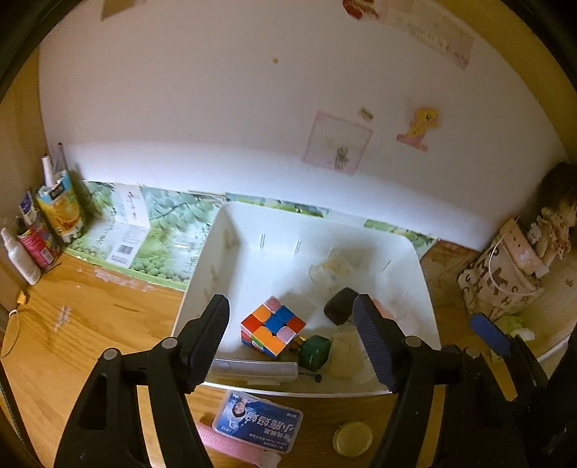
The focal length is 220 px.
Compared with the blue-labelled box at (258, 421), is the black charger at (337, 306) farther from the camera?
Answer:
yes
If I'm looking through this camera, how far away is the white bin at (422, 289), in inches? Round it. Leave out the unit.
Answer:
11
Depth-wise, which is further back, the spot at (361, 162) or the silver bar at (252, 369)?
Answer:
spot at (361, 162)
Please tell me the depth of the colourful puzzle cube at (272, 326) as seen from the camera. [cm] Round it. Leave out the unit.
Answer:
24
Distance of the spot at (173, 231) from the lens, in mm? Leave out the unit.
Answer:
358
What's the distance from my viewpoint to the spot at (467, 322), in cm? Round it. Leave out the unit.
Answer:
34
